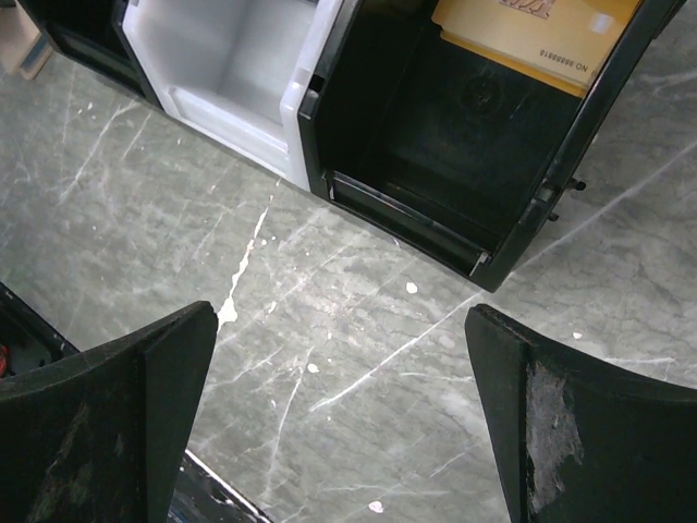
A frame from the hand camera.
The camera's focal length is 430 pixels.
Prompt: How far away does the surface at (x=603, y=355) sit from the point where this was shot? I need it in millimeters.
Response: 235 mm from the camera.

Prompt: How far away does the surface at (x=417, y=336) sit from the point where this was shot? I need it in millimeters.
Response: 273 mm from the camera.

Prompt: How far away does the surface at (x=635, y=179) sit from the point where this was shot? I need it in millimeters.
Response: 221 mm from the camera.

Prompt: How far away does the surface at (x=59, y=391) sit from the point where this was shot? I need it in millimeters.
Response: 73 mm from the camera.

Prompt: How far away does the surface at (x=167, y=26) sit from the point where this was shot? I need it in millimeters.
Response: 243 mm from the camera.

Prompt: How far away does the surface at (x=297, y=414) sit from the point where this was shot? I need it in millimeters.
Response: 314 mm from the camera.

